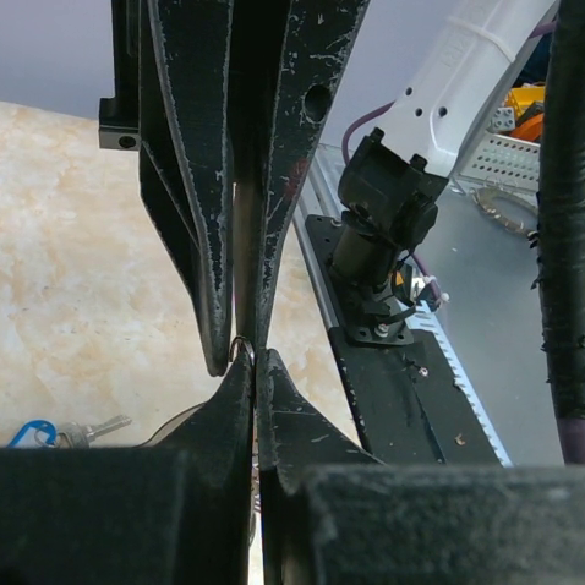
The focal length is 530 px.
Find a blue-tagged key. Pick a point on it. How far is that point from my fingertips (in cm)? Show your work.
Where the fingertips would meet: pixel (258, 362), depth ≈ 14.9 cm
Blue-tagged key: pixel (38, 427), depth ≈ 33.8 cm
Forward = object depth - fingertip depth = 33.8 - 14.9 = 18.9 cm
Right of the fingertips ≈ -14.1 cm
Down from the fingertips ≈ 6.7 cm
Distance = √(forward² + right² + down²) = √(18.9² + (-14.1)² + 6.7²) = 24.5 cm
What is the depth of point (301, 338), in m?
0.477
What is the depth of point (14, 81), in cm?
66.6
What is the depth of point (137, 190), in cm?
57.5
